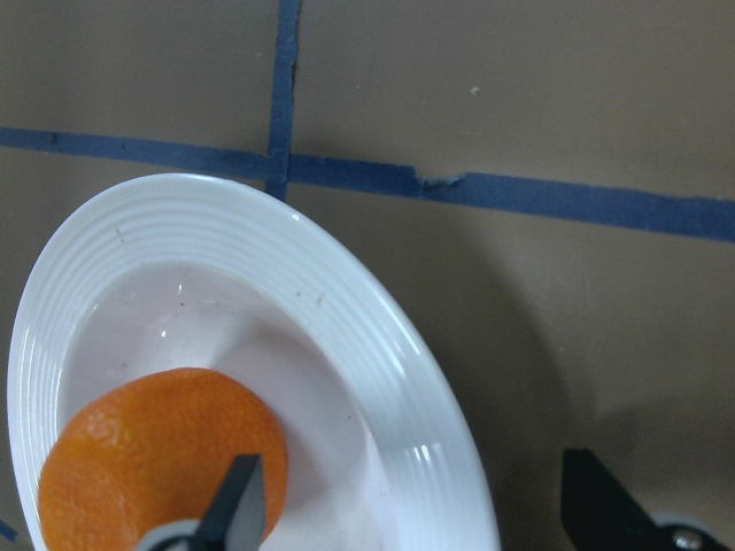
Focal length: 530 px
(1) my fingertips and the orange located at x=141, y=459, less than 2 inches apart? Return JSON.
Solution: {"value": false}
(2) my fingertips and the white round plate located at x=175, y=270, less than 3.1 inches apart? Return JSON.
Solution: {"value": false}
